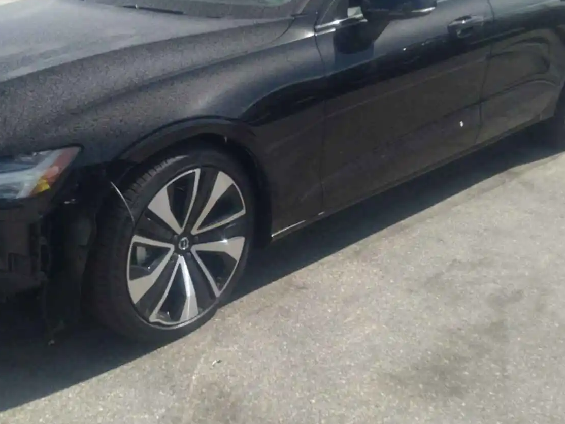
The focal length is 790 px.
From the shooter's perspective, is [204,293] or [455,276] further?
[455,276]

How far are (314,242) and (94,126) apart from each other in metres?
1.64

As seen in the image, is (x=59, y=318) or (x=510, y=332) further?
(x=510, y=332)

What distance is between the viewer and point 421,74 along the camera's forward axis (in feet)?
12.2

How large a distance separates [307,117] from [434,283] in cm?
99

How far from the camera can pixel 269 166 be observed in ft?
10.2

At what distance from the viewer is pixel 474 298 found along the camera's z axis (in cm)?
351

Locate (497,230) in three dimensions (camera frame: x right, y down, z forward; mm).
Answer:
(1088, 91, 4159)

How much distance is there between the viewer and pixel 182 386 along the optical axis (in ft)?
9.30

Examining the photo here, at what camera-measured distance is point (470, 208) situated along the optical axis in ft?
14.5

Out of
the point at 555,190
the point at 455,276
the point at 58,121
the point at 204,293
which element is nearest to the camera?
the point at 58,121

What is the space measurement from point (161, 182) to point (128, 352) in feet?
2.31

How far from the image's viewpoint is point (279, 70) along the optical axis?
3107 mm

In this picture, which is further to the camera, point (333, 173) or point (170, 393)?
point (333, 173)

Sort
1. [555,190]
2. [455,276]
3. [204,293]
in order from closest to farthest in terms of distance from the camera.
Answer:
[204,293] → [455,276] → [555,190]

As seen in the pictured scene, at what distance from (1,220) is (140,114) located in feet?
1.93

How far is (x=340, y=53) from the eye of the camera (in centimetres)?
333

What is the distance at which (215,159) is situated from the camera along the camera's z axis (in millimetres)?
2909

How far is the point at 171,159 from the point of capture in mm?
2771

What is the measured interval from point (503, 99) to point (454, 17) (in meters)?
0.69

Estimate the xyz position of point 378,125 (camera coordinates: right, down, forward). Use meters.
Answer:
(0.43, -0.39, 3.58)

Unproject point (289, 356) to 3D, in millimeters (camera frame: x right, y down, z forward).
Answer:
(24, 540, 3032)

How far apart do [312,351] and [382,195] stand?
1.66 m
